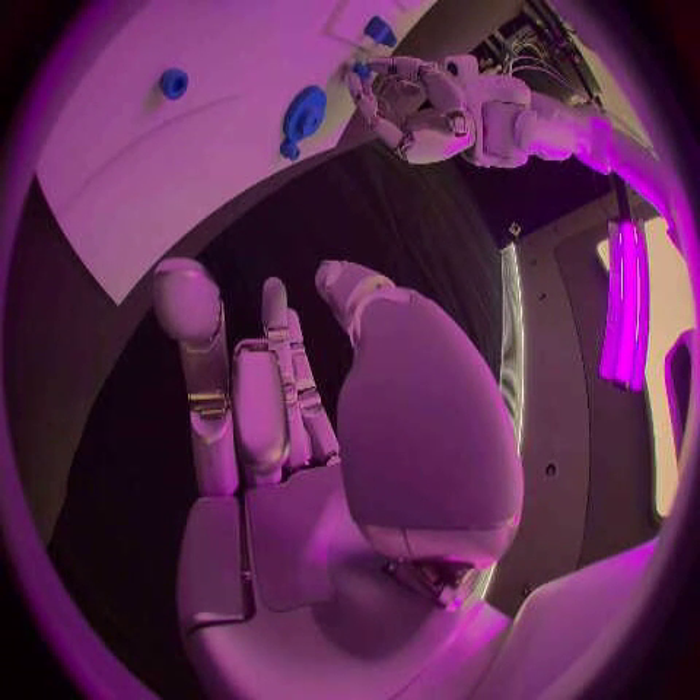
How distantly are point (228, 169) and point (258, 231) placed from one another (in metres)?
0.105

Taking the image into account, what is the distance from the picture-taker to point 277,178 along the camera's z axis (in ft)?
0.841

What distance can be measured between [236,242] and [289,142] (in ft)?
0.405

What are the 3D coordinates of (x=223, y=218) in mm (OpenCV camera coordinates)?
(-157, -135, 206)

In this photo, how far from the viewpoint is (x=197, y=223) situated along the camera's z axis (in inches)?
6.31

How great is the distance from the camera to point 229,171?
5.81 inches

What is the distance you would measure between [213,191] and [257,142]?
6.0 centimetres

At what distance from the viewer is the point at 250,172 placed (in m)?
0.177

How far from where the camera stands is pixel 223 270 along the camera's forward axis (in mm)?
218

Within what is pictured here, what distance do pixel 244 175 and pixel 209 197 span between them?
0.048 m

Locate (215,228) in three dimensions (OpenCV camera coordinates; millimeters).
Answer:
(-164, -122, 200)

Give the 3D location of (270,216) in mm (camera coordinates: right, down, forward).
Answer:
(-111, -158, 258)

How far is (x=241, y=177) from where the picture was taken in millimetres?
170

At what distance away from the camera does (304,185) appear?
0.294 meters

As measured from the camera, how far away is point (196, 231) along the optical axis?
16.7cm

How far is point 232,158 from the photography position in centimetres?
13.7
